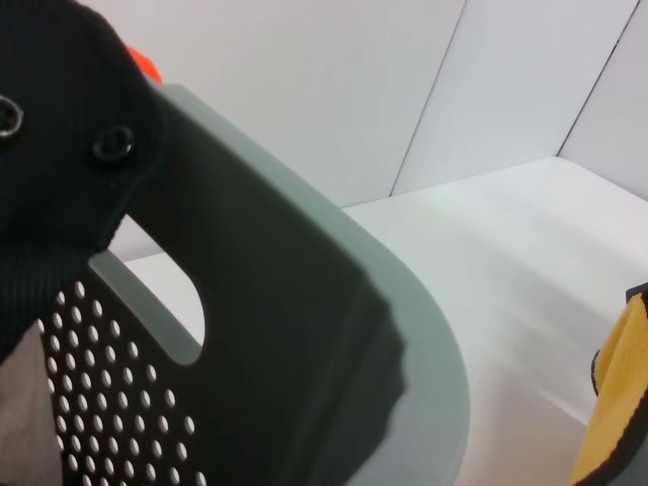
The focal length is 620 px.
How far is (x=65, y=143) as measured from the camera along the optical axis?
122 mm

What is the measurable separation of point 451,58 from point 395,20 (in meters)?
0.09

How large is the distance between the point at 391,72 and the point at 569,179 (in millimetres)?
386

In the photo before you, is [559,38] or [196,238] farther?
[559,38]

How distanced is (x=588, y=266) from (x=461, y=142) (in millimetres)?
166

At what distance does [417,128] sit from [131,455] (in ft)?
1.37

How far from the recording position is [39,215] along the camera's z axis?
0.384ft

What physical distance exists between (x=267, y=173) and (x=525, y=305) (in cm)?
38.9

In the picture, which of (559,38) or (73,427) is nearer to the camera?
(73,427)

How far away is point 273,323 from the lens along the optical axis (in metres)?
0.13

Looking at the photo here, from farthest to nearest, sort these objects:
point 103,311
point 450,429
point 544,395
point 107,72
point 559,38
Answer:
point 559,38 > point 544,395 > point 103,311 > point 107,72 > point 450,429

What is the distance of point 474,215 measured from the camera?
0.59m

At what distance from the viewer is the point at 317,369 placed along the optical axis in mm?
119

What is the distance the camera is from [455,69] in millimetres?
528

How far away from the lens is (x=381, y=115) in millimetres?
492

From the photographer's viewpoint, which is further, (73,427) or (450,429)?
(73,427)

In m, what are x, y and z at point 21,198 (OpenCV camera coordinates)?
(-0.056, -0.009, 0.118)

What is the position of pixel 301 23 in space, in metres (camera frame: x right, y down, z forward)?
(-0.010, -0.135, 0.378)

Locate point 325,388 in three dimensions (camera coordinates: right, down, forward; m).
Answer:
(0.002, 0.027, 0.117)

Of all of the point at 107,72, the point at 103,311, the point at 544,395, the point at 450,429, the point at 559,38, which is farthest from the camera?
the point at 559,38

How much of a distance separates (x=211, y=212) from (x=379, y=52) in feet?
1.13

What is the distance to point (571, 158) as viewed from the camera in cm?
81.5

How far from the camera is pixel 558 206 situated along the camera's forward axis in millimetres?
668
